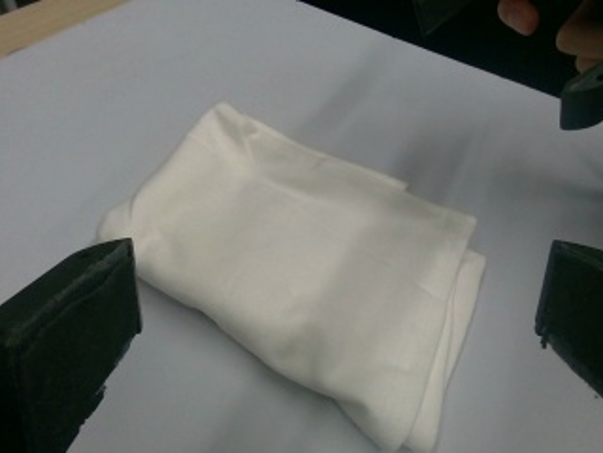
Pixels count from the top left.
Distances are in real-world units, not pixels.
Point x=375, y=89 to point x=424, y=193, how far?
Answer: Point x=375, y=89 and point x=424, y=193 sit about 13.1 cm from each other.
Next: point x=573, y=297 or point x=562, y=218, which is closer to the camera?
Answer: Comparing how far point x=573, y=297 and point x=562, y=218 are from the camera, the nearer is point x=573, y=297.
does point x=95, y=136 sit closer to the lens than point x=449, y=421 does
Yes or no?
Answer: No.
Q: distance between point x=449, y=421 and point x=12, y=117?
Answer: Straight-line distance, point x=449, y=421 to point x=12, y=117: 35.3 cm.
